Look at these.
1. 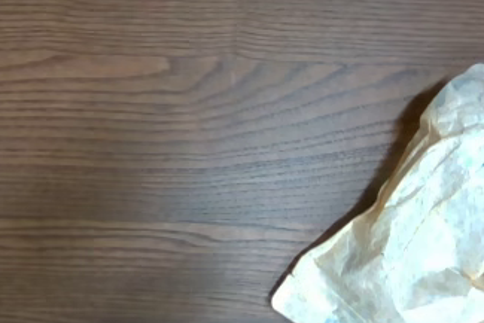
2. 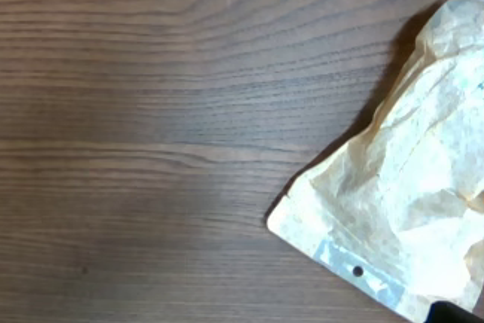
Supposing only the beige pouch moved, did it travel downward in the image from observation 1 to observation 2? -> no
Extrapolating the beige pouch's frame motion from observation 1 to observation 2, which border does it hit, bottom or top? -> top
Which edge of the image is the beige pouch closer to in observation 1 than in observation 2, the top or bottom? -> bottom
